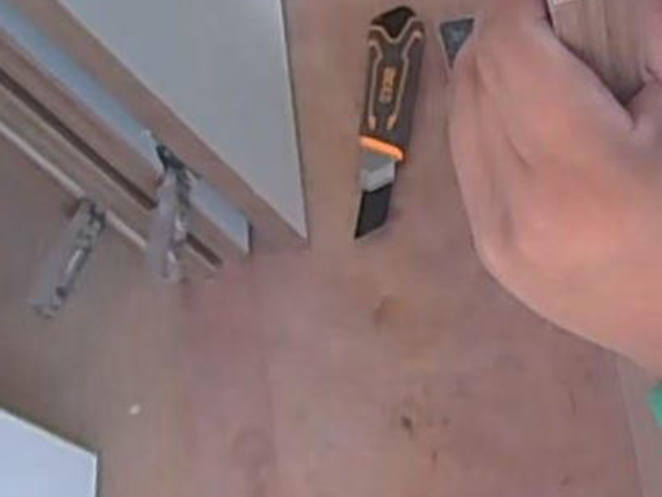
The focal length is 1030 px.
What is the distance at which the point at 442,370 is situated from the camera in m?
0.70

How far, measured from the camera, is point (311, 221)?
80.4cm

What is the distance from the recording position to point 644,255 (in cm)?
24.7

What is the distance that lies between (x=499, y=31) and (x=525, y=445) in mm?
453

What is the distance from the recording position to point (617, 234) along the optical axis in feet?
0.80

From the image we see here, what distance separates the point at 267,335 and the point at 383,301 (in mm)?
84

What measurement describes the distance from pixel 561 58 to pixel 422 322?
0.50 metres

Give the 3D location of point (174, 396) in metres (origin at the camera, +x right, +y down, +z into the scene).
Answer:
(-0.101, 0.099, 0.748)

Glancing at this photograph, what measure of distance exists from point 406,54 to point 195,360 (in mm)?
296

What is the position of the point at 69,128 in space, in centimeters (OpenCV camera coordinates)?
(-15.2, -7.4, 66.6)

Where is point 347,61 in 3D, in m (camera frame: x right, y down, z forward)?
(0.015, -0.160, 0.890)

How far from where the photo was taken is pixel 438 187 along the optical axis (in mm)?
789

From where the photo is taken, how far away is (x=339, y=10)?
36.33 inches

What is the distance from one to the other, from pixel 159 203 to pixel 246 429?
0.16m

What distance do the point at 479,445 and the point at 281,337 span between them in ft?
0.55

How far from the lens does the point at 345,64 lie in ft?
2.91

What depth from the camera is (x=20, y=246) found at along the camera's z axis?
83.5cm

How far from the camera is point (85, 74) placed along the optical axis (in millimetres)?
638
